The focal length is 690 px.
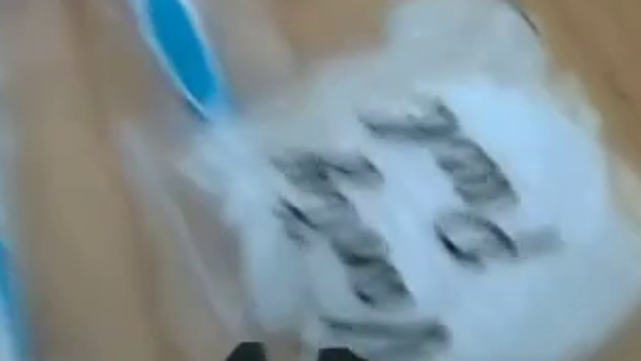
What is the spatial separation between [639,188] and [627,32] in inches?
1.38

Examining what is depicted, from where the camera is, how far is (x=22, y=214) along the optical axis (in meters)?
0.138

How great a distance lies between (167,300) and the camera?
0.442ft

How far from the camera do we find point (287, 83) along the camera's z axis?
0.152m

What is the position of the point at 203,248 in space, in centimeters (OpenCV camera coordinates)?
(-2.4, 1.4, 13.9)

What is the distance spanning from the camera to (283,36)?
0.155 meters

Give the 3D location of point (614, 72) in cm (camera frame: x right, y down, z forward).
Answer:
(6.1, -2.2, 15.8)

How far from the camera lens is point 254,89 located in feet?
0.494

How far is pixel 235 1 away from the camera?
6.20 inches

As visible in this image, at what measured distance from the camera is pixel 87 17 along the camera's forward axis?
0.505 ft

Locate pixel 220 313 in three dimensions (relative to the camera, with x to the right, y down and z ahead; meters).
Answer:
(-0.020, 0.027, 0.135)

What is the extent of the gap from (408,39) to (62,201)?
0.270 ft

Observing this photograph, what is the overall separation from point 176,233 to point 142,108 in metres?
0.029

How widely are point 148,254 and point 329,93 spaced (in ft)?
0.169

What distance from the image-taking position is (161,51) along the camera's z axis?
143 millimetres

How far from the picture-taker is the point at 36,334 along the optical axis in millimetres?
130

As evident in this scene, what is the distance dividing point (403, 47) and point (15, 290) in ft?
0.319

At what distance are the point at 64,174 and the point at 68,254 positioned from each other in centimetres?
1.8
